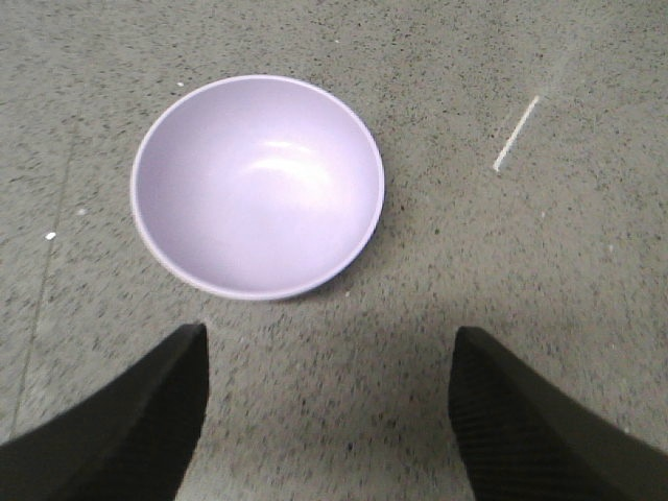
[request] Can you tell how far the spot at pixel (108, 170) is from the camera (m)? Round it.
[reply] about 0.34 m
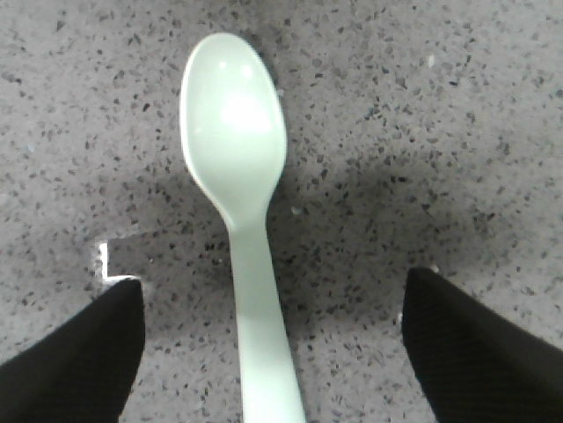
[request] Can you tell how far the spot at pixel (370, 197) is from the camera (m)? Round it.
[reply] about 0.15 m
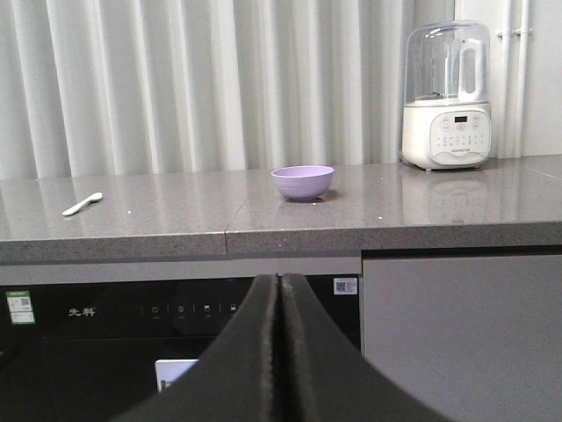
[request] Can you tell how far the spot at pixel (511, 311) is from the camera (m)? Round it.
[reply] about 0.74 m
